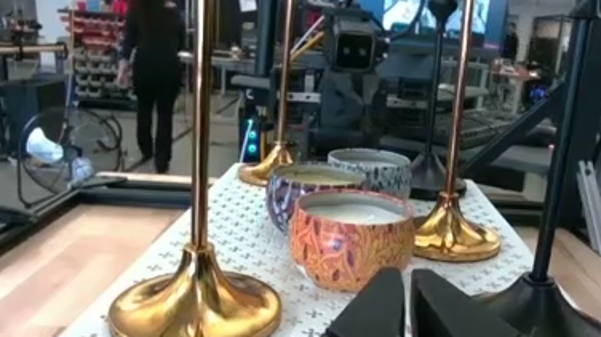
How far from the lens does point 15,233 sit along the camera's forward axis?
52.5 cm

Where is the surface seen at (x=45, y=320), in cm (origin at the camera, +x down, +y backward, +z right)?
(11.3, -39.9, -18.7)

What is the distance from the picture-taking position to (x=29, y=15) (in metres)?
4.209

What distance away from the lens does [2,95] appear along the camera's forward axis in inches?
132.71

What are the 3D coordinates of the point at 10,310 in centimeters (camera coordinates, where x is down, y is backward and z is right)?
(10.8, -41.0, -21.7)

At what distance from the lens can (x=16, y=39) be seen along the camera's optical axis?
3.968 metres

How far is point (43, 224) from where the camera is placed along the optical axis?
56.3 cm

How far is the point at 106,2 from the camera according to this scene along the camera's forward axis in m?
4.083

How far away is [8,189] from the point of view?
307.6 cm

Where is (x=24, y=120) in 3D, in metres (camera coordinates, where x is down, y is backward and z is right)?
(-0.281, -3.343, -1.648)

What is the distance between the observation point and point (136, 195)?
0.634m

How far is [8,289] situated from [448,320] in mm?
446

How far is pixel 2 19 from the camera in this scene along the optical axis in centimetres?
411.0
